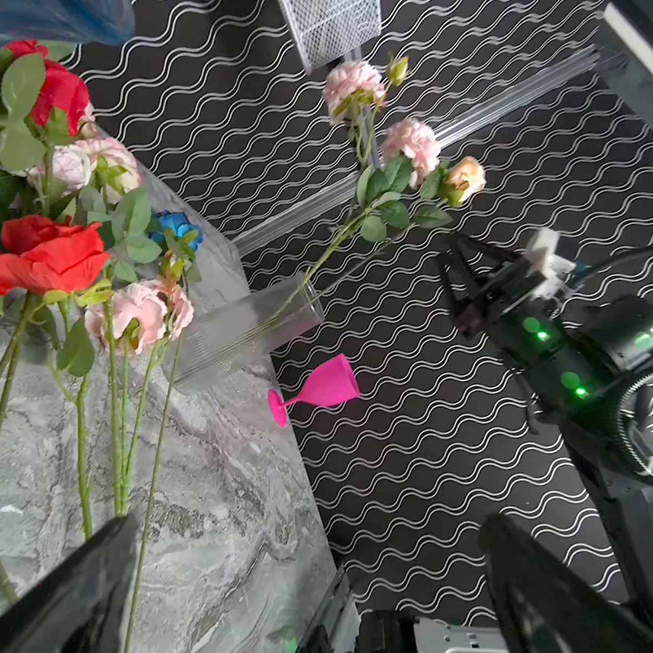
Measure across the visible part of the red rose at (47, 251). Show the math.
Actual size ≈ 5.1 cm
Opposite edges: (47, 218), (49, 290)
Size in the image = √((49 - 47)² + (290 - 218)²) = 72 px
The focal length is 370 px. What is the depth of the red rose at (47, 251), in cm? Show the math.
Distance = focal length · actual size / size in the image = 370 · 5.1 / 72 = 26.2 cm
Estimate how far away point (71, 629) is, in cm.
6.8
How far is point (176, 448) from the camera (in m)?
0.404
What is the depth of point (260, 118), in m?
0.708
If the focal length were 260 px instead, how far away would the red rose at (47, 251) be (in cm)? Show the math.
Distance = focal length · actual size / size in the image = 260 · 5.1 / 72 = 18.4 cm
